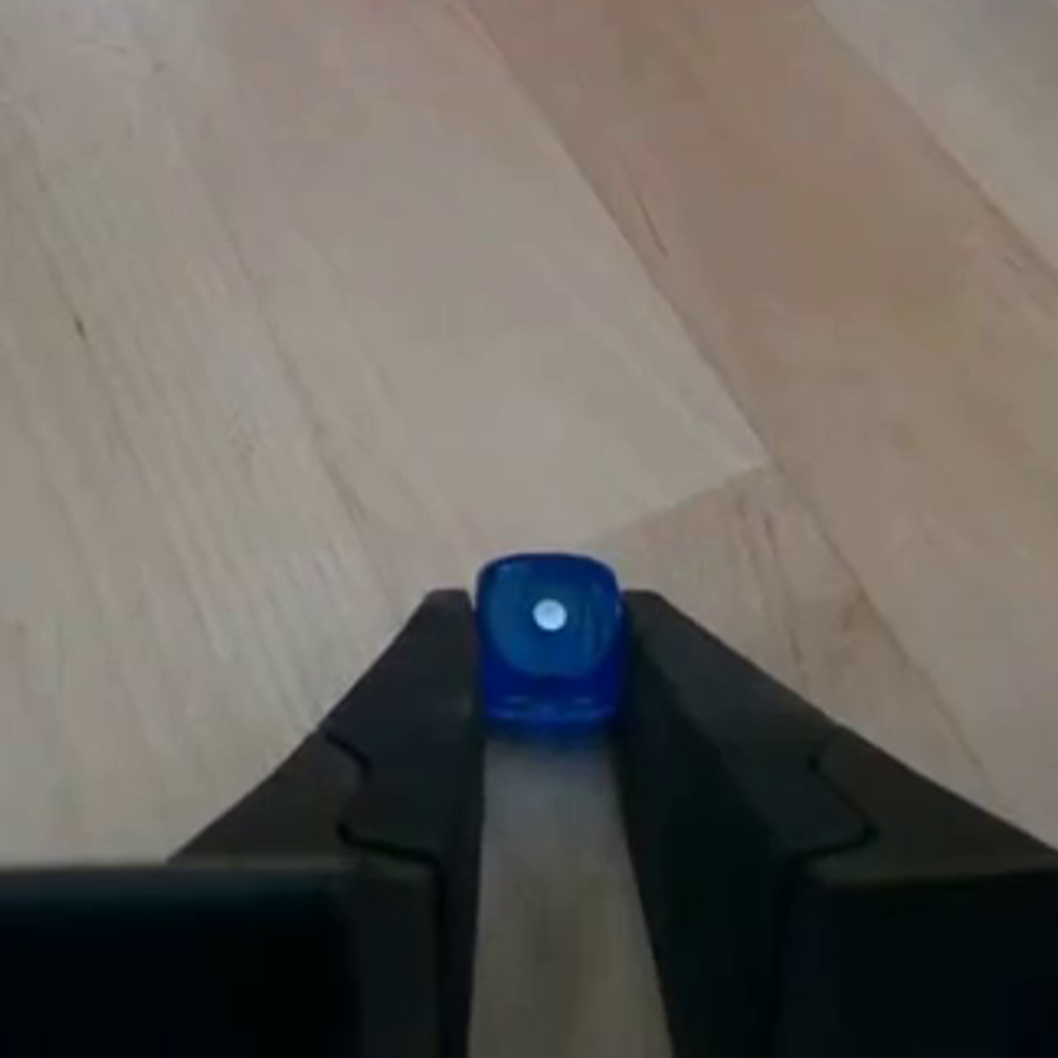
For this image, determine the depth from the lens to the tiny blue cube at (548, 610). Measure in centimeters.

It's 9.5 centimeters away.

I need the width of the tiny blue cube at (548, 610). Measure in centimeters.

1.3 centimeters, roughly.

